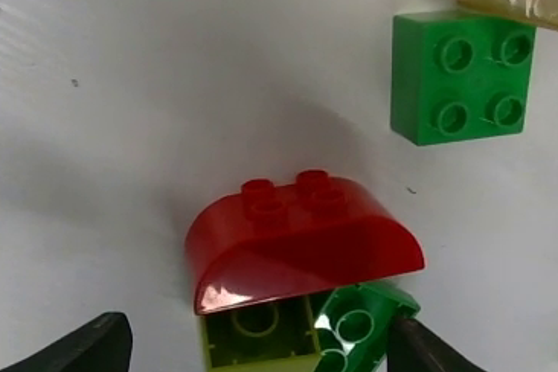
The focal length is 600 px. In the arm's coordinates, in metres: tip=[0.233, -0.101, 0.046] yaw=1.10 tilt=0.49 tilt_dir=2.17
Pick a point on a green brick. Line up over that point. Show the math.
Green brick: pixel (258, 345)
Going straight down, the gripper lands at: (240, 315)
Gap right in the image ≈ 0.005 m
Gap up in the image ≈ -0.013 m
Image right, in the arm's axes = (cos(yaw), sin(yaw)) = (cos(1.10), sin(1.10)) = (0.454, 0.891)
Image up, in the arm's axes = (-sin(yaw), cos(yaw)) = (-0.891, 0.454)
Move = gap right × image right + gap up × image up = 0.005 × (0.454, 0.891) + (-0.013) × (-0.891, 0.454) = (0.014, -0.001) m
Goal = tip + move = (0.233, -0.101) + (0.014, -0.001) = (0.247, -0.102) m
Length of the move = √(0.014² + (-0.001)²) = 0.014 m
Lined up already (within 0.02 m)? 0.014 < 0.02, so yes
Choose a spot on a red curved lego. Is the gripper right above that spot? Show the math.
Red curved lego: pixel (308, 235)
Going straight down, the gripper lands at: (240, 315)
Gap right in the image ≈ 0.019 m
Gap up in the image ≈ 0.021 m
Image right, in the arm's axes = (cos(yaw), sin(yaw)) = (cos(1.10), sin(1.10)) = (0.454, 0.891)
Image up, in the arm's axes = (-sin(yaw), cos(yaw)) = (-0.891, 0.454)
Move = gap right × image right + gap up × image up = 0.019 × (0.454, 0.891) + 0.021 × (-0.891, 0.454) = (-0.010, 0.026) m
Goal = tip + move = (0.233, -0.101) + (-0.010, 0.026) = (0.223, -0.075) m
Length of the move = √((-0.010)² + 0.026²) = 0.028 m
Lined up (within 0.02 m)? 0.028 ≥ 0.02, so no
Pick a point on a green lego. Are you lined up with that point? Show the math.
Green lego: pixel (461, 66)
Going straight down, the gripper lands at: (240, 315)
Gap right in the image ≈ 0.060 m
Gap up in the image ≈ 0.059 m
Image right, in the arm's axes = (cos(yaw), sin(yaw)) = (cos(1.10), sin(1.10)) = (0.454, 0.891)
Image up, in the arm's axes = (-sin(yaw), cos(yaw)) = (-0.891, 0.454)
Move = gap right × image right + gap up × image up = 0.060 × (0.454, 0.891) + 0.059 × (-0.891, 0.454) = (-0.025, 0.080) m
Goal = tip + move = (0.233, -0.101) + (-0.025, 0.080) = (0.208, -0.021) m
Length of the move = √((-0.025)² + 0.080²) = 0.084 m
Lined up (within 0.02 m)? 0.084 ≥ 0.02, so no
